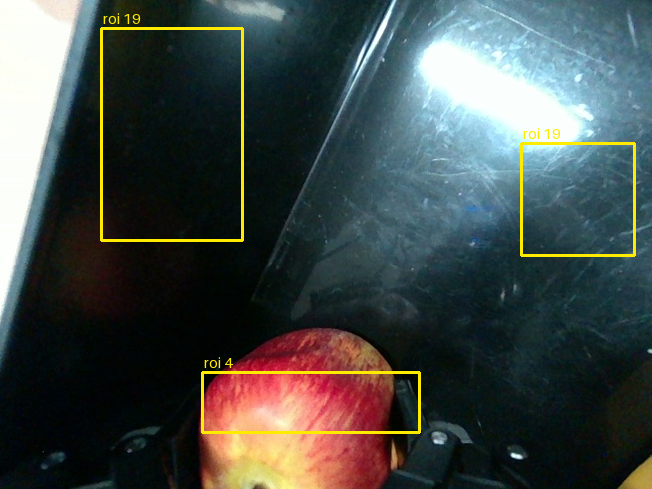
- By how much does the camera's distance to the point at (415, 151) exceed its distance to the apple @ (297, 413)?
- Around 0.035 m deeper.
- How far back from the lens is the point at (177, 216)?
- About 0.111 m.
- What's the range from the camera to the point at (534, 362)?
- Roughly 0.143 m from the viewpoint.
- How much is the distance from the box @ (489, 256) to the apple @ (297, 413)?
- About 0.086 m.
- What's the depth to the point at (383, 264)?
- Around 0.157 m.
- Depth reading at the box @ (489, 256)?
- About 0.143 m.
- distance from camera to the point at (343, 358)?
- Maybe 0.130 m.
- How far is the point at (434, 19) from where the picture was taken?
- The camera is 0.138 m from the point at (434, 19).
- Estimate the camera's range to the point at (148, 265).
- 0.112 m, roughly.
